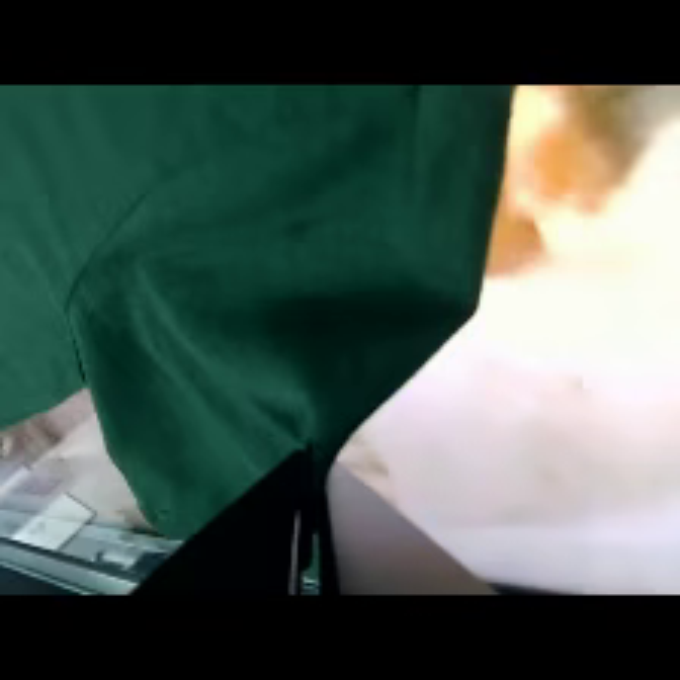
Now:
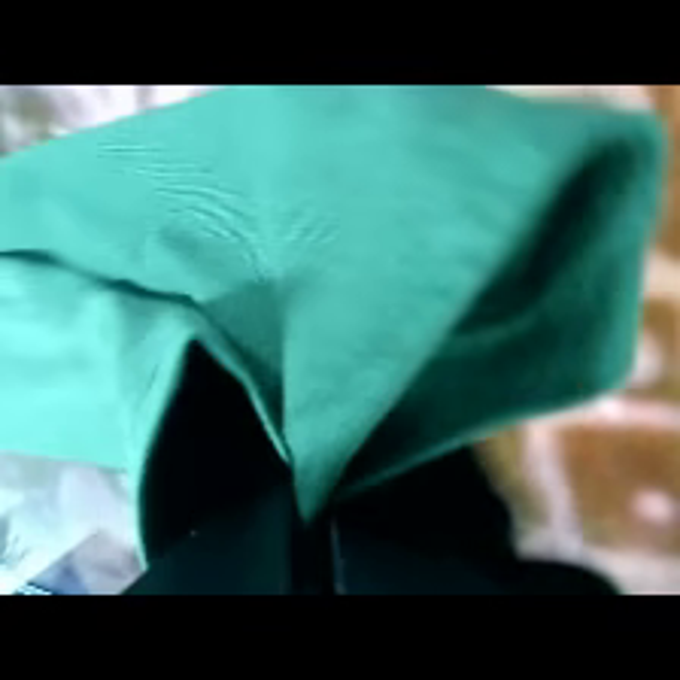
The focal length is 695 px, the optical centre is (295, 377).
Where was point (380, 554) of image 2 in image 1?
on the gripper
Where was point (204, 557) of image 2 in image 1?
on the gripper
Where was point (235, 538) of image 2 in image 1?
on the gripper
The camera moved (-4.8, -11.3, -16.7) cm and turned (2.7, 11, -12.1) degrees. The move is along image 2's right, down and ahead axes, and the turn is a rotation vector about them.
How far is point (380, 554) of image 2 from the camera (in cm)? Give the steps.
Same point in image 1: it moves with the camera, so can't triangulate
Depth: about 13.3 cm
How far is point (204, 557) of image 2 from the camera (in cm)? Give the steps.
Same point in image 1: it moves with the camera, so can't triangulate
Depth: about 13.1 cm
